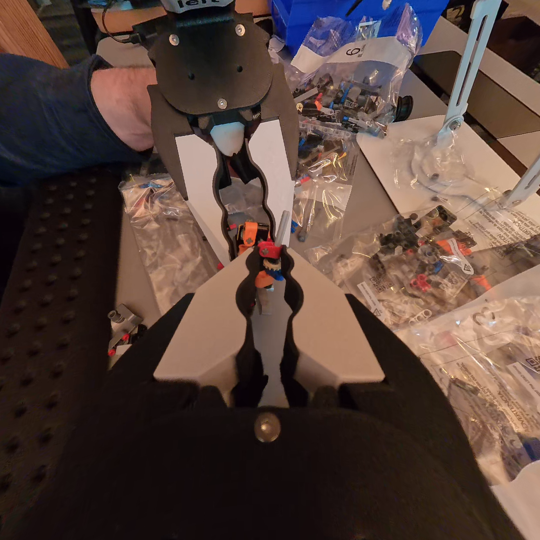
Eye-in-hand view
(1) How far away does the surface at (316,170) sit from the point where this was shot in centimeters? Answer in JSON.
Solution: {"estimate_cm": 27.7}
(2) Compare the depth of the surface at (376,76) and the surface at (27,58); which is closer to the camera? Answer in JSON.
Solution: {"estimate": "surface at (27,58)"}
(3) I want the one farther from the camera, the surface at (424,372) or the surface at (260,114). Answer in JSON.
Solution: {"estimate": "surface at (260,114)"}
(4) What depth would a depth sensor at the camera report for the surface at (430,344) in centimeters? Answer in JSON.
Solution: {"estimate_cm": 19.3}
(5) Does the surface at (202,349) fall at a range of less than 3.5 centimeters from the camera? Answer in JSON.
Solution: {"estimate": false}
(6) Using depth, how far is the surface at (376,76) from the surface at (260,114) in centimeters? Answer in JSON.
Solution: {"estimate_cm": 29.3}
